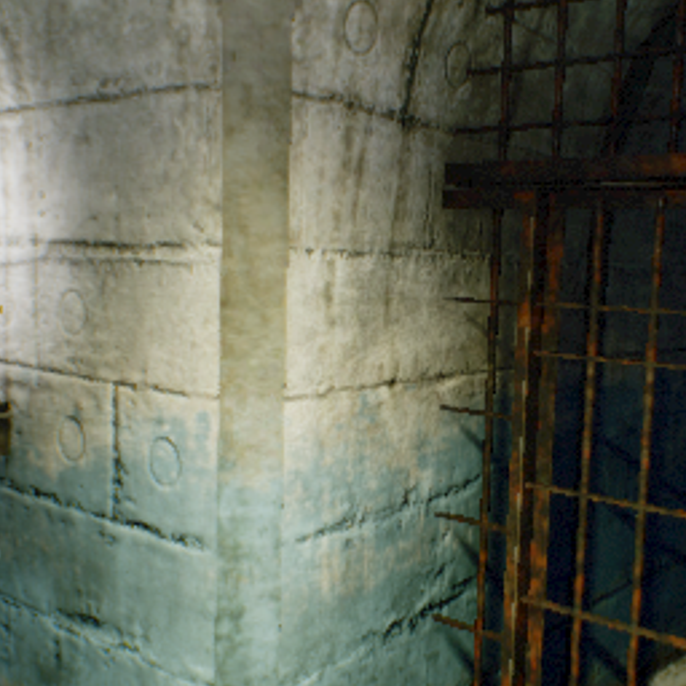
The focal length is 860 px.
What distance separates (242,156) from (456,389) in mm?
946

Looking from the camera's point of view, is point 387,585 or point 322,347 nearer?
point 322,347

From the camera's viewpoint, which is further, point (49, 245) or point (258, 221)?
point (49, 245)

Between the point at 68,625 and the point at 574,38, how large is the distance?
7.21ft

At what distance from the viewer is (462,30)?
218 cm

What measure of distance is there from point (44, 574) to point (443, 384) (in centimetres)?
119

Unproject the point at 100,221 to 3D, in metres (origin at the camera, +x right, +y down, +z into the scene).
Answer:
(-0.57, -0.29, 2.17)

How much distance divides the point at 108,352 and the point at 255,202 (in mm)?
582

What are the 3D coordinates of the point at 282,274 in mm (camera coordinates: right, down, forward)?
(-118, -147, 1894)

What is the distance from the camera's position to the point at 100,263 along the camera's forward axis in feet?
7.15

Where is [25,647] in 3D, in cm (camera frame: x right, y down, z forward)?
(-86, 84, 250)

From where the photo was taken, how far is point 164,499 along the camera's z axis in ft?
6.76

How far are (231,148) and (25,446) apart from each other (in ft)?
3.60

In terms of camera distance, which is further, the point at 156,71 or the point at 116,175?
the point at 116,175

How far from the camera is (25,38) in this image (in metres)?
2.25

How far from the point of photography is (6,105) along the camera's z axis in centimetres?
238

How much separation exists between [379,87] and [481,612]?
1400 millimetres

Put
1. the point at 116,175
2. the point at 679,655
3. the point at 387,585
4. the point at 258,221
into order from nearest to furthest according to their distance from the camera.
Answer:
the point at 258,221 < the point at 116,175 < the point at 387,585 < the point at 679,655

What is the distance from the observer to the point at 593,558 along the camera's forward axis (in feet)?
10.6

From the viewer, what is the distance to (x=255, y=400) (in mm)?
1916

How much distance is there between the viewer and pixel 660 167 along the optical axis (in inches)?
74.3

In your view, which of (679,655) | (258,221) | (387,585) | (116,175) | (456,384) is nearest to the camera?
(258,221)

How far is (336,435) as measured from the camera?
2060mm
